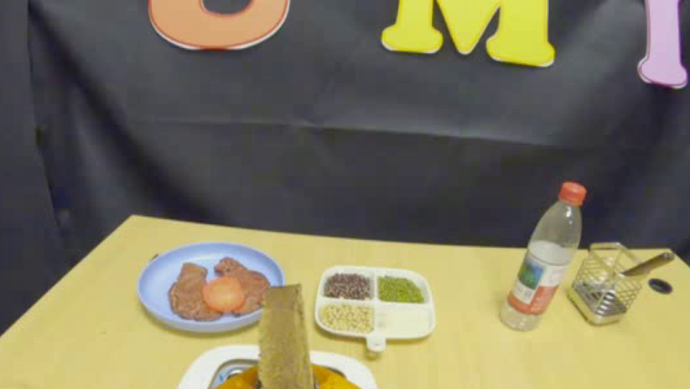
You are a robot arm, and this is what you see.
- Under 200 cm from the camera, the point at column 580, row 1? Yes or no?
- Yes
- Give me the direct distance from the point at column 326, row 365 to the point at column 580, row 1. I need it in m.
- Roughly 0.899 m.
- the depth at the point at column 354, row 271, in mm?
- The point at column 354, row 271 sits about 621 mm away.
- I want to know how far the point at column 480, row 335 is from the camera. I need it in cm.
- The point at column 480, row 335 sits about 51.2 cm away.
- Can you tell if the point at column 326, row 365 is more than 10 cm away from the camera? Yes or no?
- Yes
